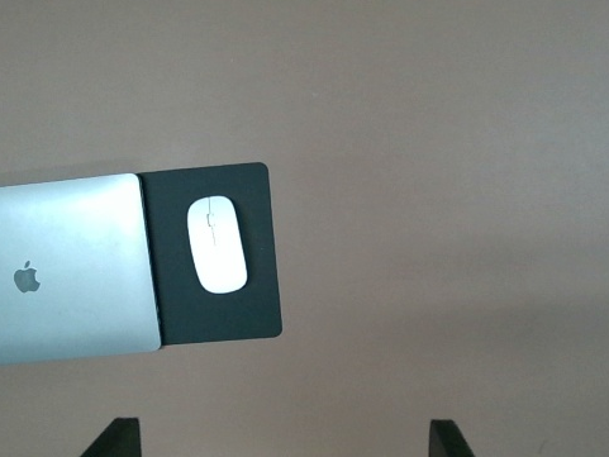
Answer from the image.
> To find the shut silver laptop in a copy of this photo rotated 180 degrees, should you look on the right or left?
Right
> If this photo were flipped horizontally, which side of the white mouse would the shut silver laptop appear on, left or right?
Right
